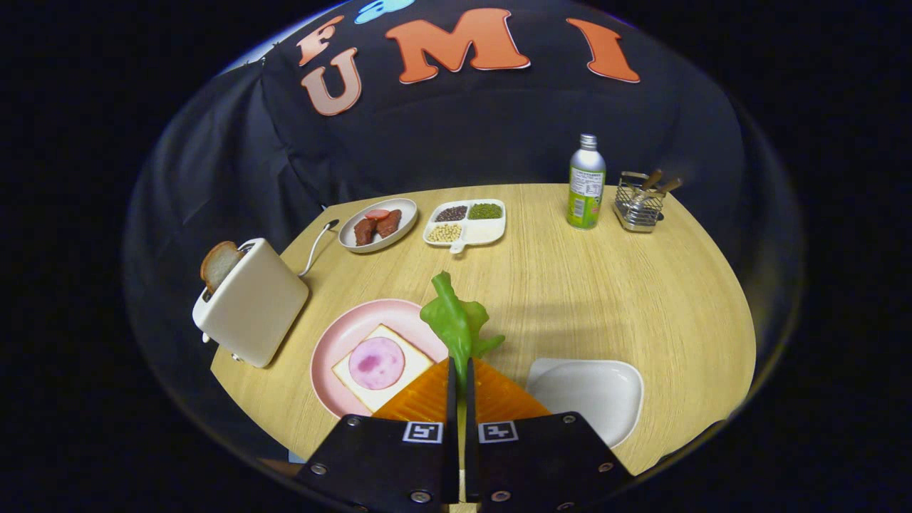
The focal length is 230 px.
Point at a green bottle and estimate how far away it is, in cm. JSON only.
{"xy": [587, 162], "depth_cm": 30.8}
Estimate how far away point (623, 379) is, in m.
0.192
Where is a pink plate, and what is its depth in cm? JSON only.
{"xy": [394, 312], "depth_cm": 32.5}
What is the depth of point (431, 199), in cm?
62.6
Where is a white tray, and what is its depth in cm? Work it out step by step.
Pixel: (482, 230)
Edges: (424, 230), (505, 223)
Apparent size = √((505 - 424)² + (230 - 223)²) = 81 px
True size ≈ 16.7 cm
Depth = focal length · true size / apparent size = 230 · 16.7 / 81 = 47.4 cm
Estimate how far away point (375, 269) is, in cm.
43.4
